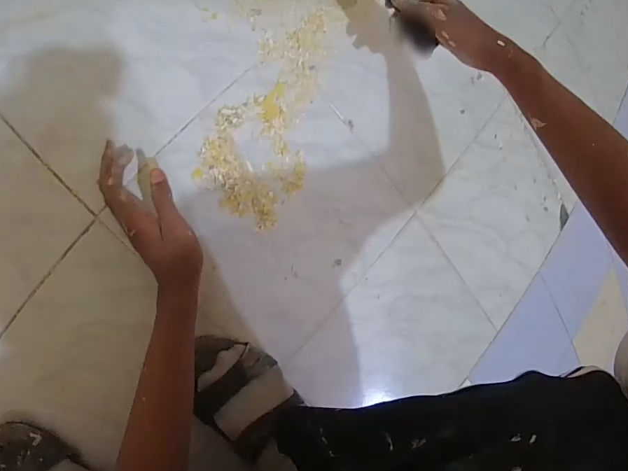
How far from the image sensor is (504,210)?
0.690 m

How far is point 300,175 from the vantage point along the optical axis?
53.1cm

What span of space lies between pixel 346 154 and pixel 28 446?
1.815 feet

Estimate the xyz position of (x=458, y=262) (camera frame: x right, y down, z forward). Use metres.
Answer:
(0.230, 0.041, 0.656)

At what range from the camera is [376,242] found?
0.584 meters

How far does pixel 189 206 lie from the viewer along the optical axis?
476mm

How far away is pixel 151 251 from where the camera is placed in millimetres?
390

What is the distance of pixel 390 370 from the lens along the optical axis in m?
0.615

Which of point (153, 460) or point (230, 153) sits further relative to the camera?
point (230, 153)

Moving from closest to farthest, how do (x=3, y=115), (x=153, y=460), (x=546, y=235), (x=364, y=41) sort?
(x=153, y=460), (x=3, y=115), (x=364, y=41), (x=546, y=235)

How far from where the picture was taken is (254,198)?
50.7 centimetres

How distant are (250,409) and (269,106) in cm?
36.5

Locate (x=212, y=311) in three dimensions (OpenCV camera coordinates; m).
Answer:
(-0.121, 0.092, 0.502)

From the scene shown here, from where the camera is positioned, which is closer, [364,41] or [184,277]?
[184,277]

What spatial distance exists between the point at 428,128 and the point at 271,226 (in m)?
0.277

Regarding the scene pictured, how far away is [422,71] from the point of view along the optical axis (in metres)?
0.597

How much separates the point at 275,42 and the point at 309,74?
0.195ft

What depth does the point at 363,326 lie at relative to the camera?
0.589 metres

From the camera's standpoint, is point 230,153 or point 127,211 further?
point 230,153

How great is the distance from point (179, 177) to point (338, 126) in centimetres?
21.2

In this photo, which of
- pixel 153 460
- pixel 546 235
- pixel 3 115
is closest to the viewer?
pixel 153 460

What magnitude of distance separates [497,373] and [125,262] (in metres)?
0.670

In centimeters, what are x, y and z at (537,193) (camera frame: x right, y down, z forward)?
(41.9, -8.1, 72.9)
